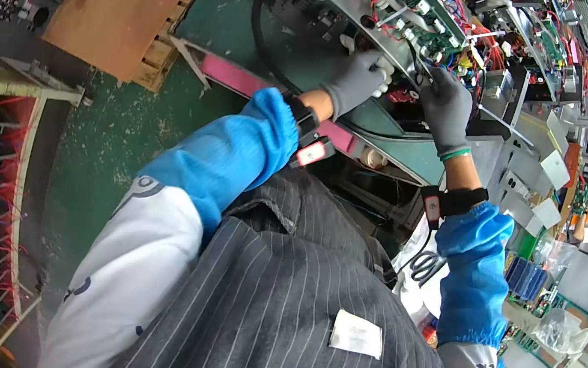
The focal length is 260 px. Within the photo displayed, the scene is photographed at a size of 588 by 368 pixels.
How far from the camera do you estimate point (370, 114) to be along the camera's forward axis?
0.56m

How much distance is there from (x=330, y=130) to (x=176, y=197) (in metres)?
0.86

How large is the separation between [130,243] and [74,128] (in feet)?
4.35

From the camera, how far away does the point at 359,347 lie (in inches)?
6.49

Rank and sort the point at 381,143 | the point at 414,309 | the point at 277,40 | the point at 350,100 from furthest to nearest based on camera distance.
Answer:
the point at 414,309
the point at 381,143
the point at 277,40
the point at 350,100

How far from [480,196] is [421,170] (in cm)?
30.9

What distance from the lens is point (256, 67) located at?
491mm

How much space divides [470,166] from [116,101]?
4.479 ft

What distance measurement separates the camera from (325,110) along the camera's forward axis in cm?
33.2

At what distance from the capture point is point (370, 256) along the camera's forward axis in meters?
0.37

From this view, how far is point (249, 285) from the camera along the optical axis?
0.18 m

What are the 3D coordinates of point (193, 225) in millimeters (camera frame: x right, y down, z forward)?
(-93, 39, 230)

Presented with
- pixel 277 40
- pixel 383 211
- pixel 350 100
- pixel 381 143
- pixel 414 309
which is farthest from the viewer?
pixel 383 211

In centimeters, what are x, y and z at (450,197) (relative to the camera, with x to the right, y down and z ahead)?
(24.0, 2.4, 35.1)

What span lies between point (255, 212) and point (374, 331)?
22.0 cm

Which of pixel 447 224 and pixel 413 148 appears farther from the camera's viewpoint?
pixel 413 148

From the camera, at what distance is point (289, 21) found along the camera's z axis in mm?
482

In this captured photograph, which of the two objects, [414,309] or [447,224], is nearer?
[447,224]

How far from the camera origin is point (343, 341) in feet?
0.54

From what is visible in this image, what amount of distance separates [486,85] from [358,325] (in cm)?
45.9

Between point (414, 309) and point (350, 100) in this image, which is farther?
point (414, 309)

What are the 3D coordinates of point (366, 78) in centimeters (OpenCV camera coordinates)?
(10.5, -14.8, 34.2)

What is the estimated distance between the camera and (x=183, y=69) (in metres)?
1.06
